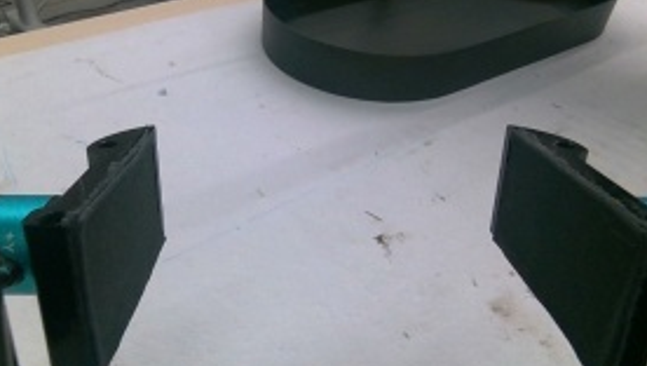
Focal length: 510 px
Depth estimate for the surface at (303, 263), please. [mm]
Approximately 205 mm
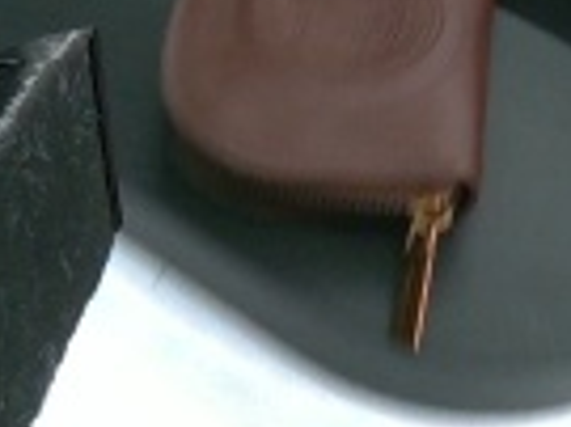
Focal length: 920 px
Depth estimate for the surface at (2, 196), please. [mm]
Approximately 86 mm
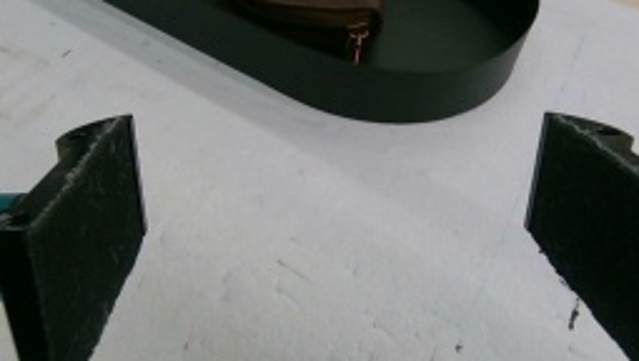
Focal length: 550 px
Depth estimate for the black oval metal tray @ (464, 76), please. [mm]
Approximately 231 mm
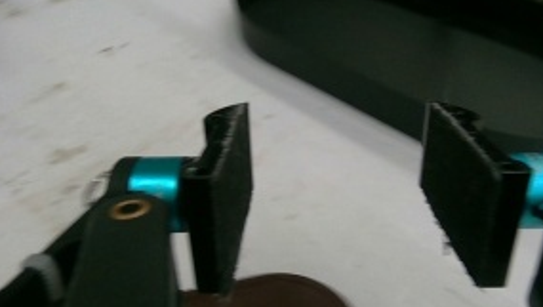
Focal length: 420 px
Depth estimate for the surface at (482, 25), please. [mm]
Approximately 321 mm
